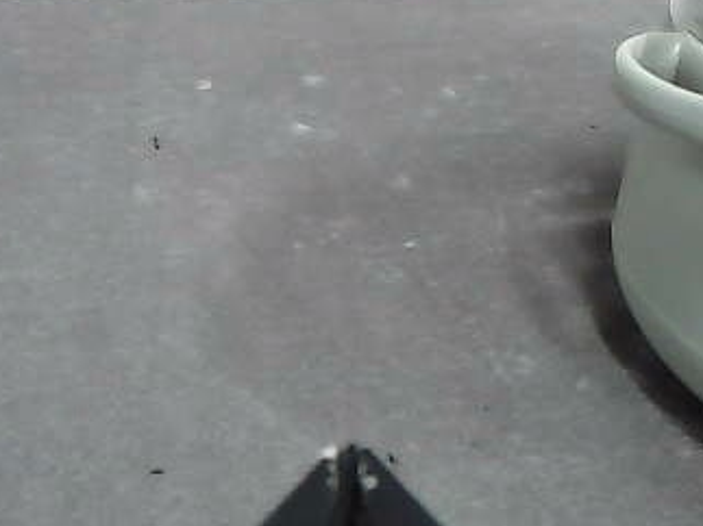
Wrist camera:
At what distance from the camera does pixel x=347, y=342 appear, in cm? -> about 36.4 cm
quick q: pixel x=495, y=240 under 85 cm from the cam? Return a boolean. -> true
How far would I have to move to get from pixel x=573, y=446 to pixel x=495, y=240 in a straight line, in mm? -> about 135 mm
